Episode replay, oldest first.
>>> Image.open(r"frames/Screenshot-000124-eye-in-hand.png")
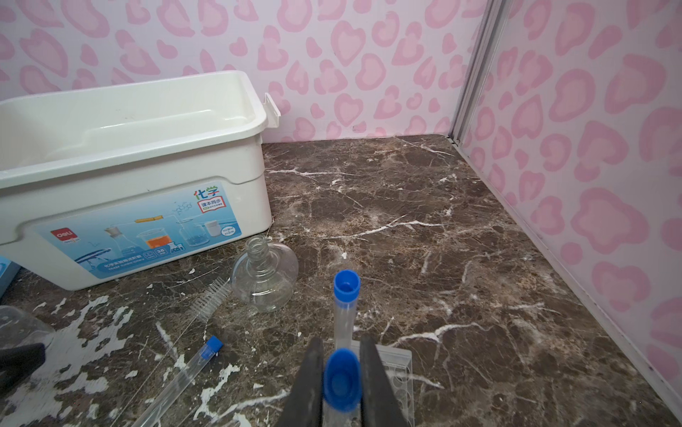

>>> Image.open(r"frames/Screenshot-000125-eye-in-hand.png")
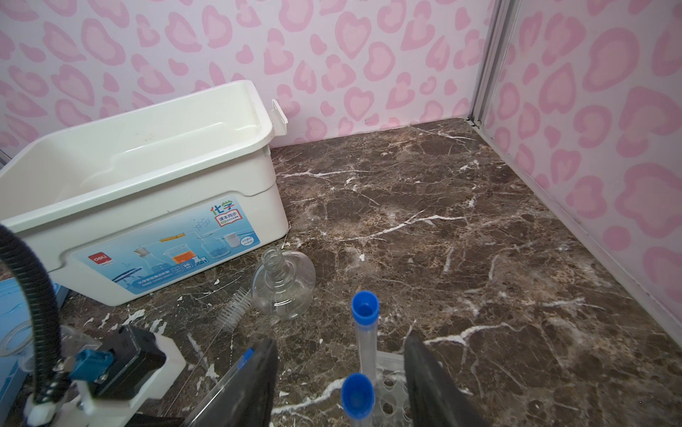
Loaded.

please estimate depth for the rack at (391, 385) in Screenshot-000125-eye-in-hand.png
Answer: 23.8cm
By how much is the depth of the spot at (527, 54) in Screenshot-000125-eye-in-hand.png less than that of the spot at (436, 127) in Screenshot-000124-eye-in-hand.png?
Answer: 19.3cm
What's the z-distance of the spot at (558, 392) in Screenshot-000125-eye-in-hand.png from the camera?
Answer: 22.3cm
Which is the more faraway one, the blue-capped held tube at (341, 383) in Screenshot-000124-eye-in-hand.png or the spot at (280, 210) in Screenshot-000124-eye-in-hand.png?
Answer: the spot at (280, 210) in Screenshot-000124-eye-in-hand.png
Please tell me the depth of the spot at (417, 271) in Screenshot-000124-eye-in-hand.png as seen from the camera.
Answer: 33.5cm
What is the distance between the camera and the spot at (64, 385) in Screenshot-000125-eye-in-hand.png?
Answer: 13.7cm
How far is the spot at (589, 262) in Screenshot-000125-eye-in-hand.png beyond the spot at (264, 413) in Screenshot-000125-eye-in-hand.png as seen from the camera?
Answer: 22.1cm
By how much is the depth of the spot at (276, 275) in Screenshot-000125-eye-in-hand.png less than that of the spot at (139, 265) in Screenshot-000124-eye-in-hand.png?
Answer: 5.6cm
